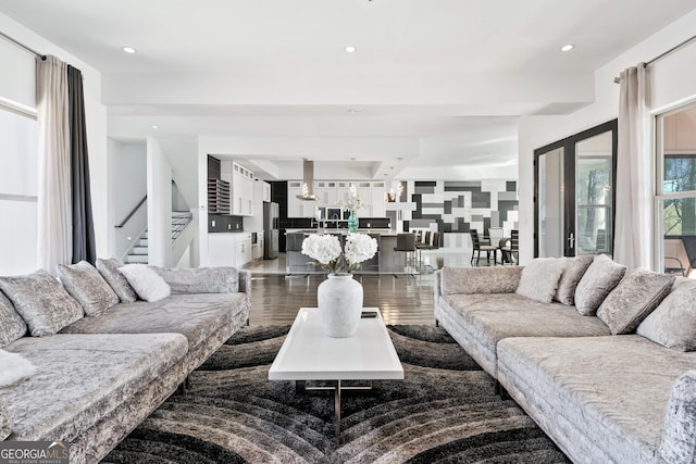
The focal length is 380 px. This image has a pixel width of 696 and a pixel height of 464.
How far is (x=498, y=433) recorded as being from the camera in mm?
1907

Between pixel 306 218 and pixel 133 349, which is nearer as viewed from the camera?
pixel 133 349

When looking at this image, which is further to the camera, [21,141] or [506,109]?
[506,109]

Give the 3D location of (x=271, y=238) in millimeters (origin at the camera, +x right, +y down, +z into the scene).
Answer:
(-2277, 194, 11188)

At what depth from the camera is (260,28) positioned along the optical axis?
3.29 m

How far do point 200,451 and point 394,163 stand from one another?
7.77 meters

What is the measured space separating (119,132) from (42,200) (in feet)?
13.9

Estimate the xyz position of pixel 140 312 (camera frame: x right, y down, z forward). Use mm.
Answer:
(-1526, 593, 2775)

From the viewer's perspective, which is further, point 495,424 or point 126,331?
point 126,331

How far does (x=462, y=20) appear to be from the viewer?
123 inches

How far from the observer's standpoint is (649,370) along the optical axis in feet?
5.62

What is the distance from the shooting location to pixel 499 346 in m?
2.25

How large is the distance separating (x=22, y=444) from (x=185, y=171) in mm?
7818

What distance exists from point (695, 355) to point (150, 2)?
13.8ft

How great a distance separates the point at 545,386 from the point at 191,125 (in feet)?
21.7

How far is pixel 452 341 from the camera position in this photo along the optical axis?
333 centimetres

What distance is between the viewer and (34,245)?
3.50 meters

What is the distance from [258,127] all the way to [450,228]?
787 centimetres

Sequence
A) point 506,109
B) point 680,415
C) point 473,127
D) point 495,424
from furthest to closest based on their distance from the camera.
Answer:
1. point 473,127
2. point 506,109
3. point 495,424
4. point 680,415

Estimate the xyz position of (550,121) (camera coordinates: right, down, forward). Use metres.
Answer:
(2.76, -1.51, 5.12)

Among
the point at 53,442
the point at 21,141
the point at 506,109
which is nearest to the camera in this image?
the point at 53,442

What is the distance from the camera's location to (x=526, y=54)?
3.80m

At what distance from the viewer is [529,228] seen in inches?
221
